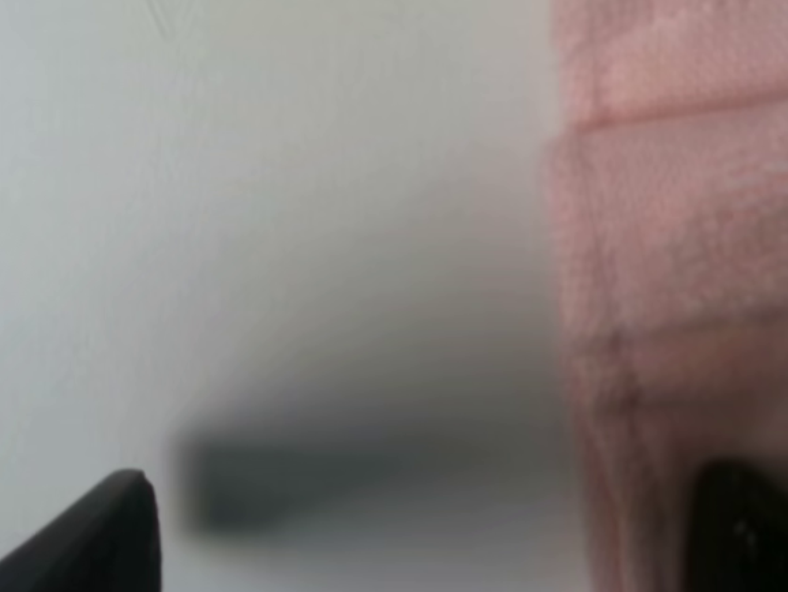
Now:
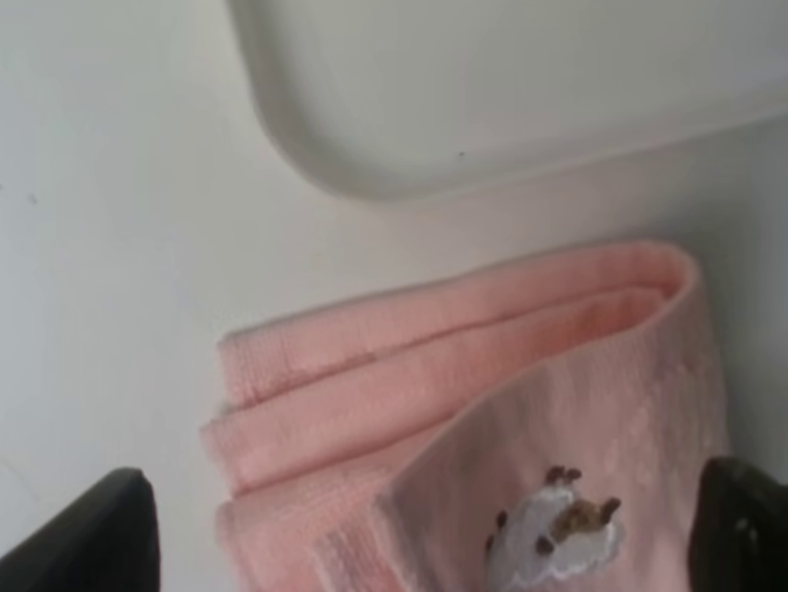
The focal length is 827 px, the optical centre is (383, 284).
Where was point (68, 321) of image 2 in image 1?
out of view
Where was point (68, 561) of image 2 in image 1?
on the gripper
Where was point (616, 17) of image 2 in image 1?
out of view
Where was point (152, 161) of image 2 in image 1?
out of view
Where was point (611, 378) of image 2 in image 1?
out of view
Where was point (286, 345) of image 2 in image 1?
out of view
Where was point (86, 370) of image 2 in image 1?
out of view
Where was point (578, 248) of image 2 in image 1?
out of view
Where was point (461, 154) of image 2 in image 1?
out of view
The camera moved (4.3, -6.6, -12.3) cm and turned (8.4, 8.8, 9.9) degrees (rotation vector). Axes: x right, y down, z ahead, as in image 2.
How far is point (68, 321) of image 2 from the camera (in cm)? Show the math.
In image 1: out of view, so can't triangulate
Depth by eye ≈ 20.9 cm
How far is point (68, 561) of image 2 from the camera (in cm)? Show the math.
In image 1: it moves with the camera, so can't triangulate
Depth by eye ≈ 8.5 cm
